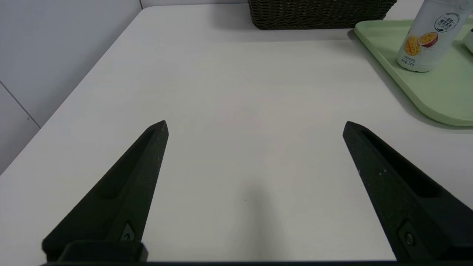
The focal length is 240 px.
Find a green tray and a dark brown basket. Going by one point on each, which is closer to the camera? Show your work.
Green tray: at (437, 89), depth ≈ 29.0 cm
Dark brown basket: at (276, 14), depth ≈ 41.3 cm
Compare the depths: 29.0 < 41.3
Closer to the camera: green tray
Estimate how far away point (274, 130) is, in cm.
25.0
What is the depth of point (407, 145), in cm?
23.0
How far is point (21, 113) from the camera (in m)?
0.269
